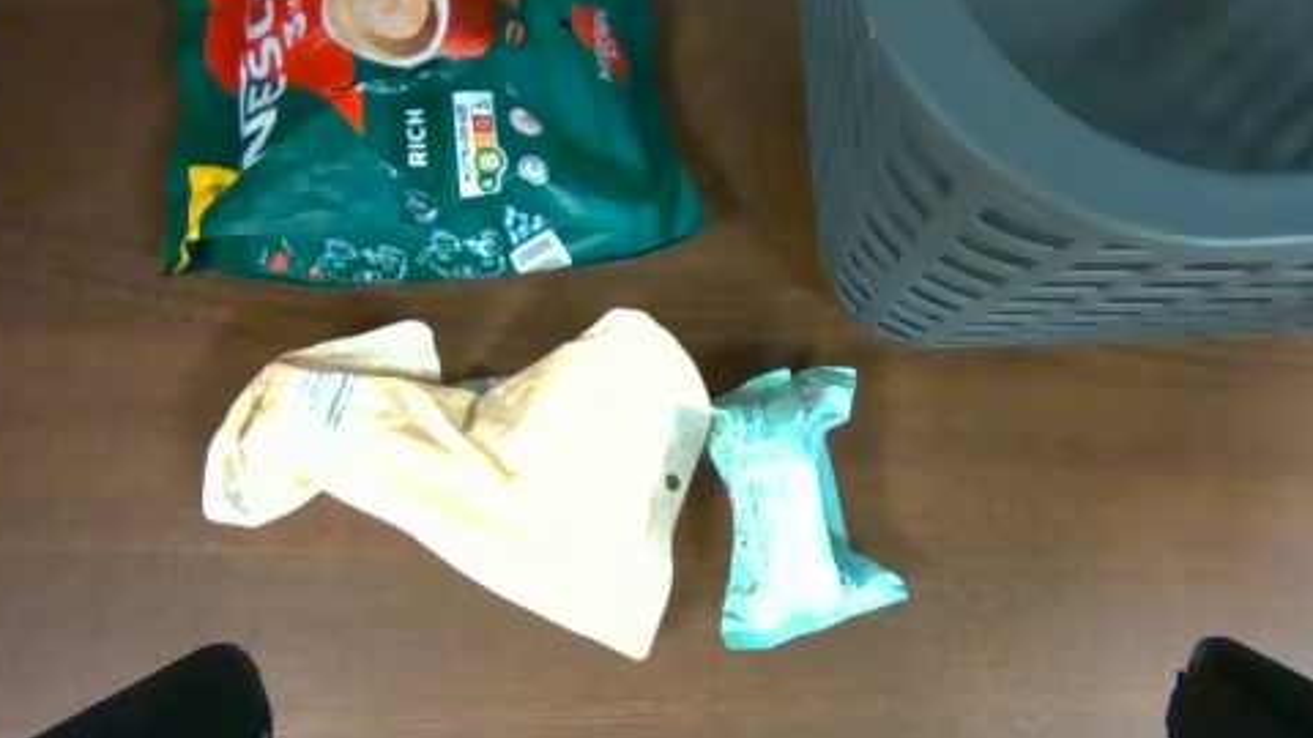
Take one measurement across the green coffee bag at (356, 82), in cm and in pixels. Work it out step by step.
Actual size ≈ 22.0 cm
Opposite edges: (181, 88), (651, 72)
Size in pixels = √((651 - 181)² + (88 - 72)²) = 470 px
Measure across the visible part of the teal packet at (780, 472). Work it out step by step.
Actual size ≈ 11.4 cm
Opposite edges: (758, 378), (818, 631)
Size in pixels = √((818 - 758)² + (631 - 378)²) = 260 px
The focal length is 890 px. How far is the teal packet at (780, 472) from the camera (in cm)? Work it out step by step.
Depth = focal length × actual size / size in pixels = 890 × 11.4 / 260 = 39.0 cm
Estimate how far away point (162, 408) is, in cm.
40.4
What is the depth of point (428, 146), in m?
0.363
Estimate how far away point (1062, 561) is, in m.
0.431
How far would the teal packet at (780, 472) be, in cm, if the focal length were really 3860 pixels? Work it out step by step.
Depth = focal length × actual size / size in pixels = 3860 × 11.4 / 260 = 169.2 cm
